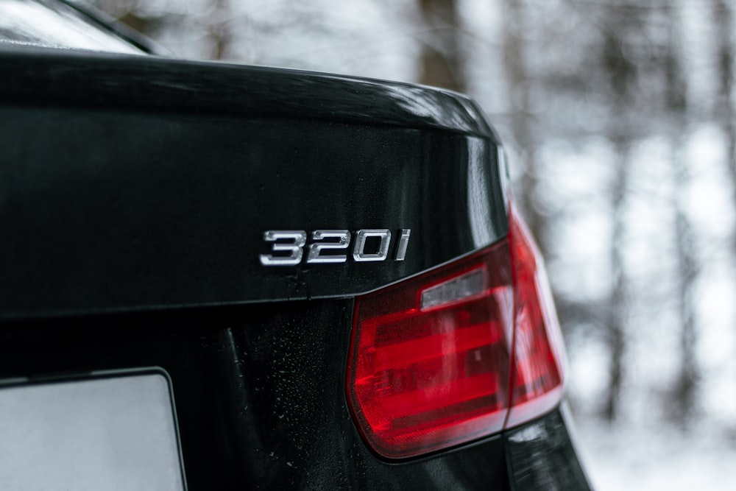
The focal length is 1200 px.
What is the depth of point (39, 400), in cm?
94.5
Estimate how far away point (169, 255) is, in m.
0.94
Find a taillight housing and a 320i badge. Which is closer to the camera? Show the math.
Taillight housing: pixel (455, 352), depth ≈ 113.4 cm
320i badge: pixel (332, 246), depth ≈ 101.7 cm
Compare the depths: 101.7 < 113.4
Closer to the camera: 320i badge
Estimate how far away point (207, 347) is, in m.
1.01
